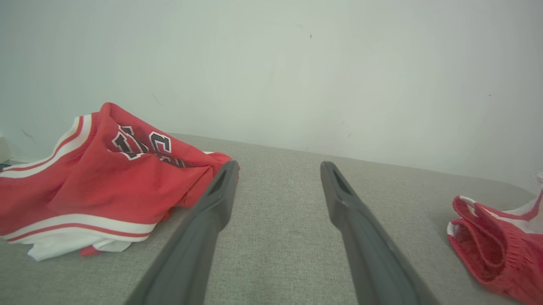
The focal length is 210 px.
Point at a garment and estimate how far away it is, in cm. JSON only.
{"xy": [87, 199], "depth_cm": 17.5}
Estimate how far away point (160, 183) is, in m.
0.207
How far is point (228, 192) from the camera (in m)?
0.090
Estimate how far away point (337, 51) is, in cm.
52.8
